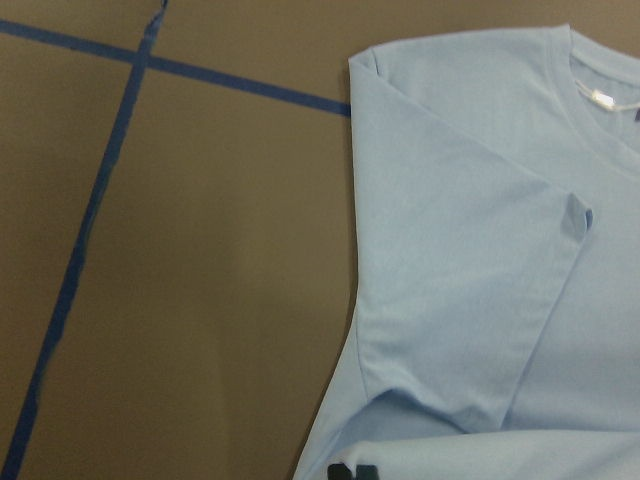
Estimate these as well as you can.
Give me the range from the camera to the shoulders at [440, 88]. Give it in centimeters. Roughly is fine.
About 33 centimeters

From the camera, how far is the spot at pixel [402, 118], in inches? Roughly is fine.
About 12 inches

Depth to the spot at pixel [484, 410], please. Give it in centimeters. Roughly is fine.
About 27 centimeters

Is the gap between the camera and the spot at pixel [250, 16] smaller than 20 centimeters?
No

